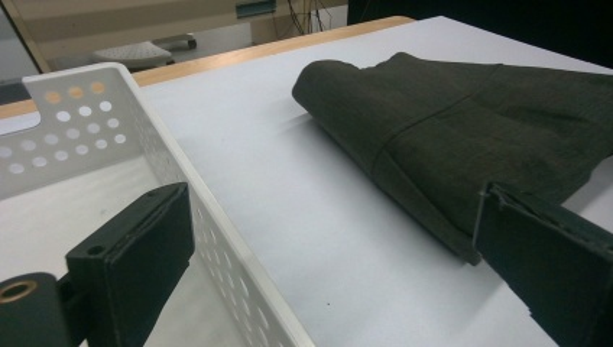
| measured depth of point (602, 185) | 28 cm |
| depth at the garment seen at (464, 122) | 27 cm |
